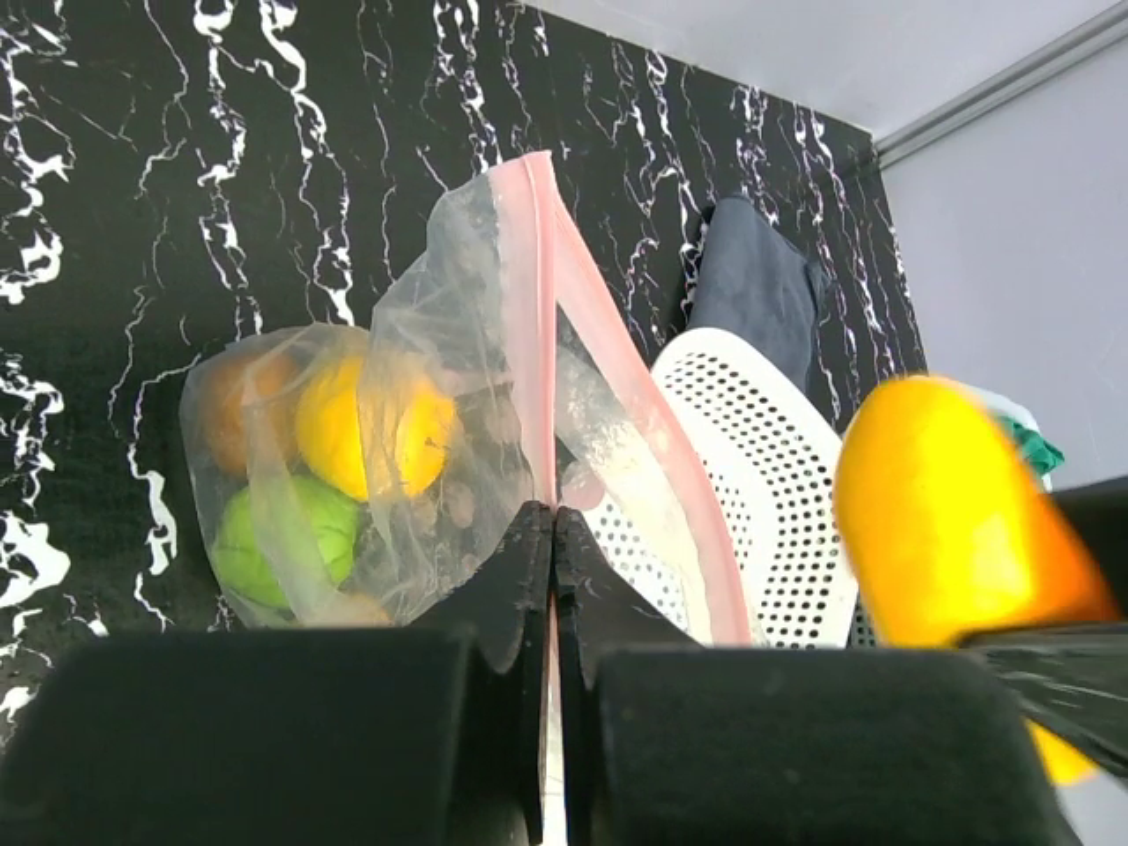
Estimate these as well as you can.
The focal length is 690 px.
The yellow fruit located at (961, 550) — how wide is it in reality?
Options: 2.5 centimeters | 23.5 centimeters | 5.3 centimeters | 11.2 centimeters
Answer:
5.3 centimeters
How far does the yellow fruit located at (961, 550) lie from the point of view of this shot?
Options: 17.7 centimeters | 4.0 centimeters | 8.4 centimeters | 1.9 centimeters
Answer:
17.7 centimeters
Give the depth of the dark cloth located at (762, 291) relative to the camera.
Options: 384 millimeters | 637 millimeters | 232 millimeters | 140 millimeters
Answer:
637 millimeters
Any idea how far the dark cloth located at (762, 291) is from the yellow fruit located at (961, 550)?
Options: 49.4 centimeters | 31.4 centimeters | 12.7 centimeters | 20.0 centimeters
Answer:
49.4 centimeters
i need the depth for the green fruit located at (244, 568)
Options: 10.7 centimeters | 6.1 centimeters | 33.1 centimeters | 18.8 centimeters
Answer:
33.1 centimeters
